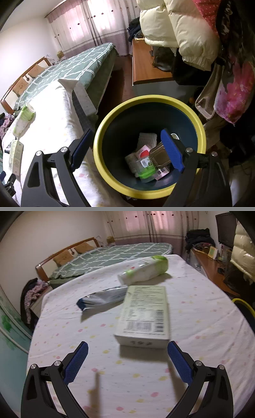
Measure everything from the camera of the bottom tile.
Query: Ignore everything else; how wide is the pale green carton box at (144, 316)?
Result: 7.1 cm
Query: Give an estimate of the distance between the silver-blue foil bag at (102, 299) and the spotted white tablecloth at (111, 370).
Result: 14.4 cm
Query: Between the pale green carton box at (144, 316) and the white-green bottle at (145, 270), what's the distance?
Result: 14.4 cm
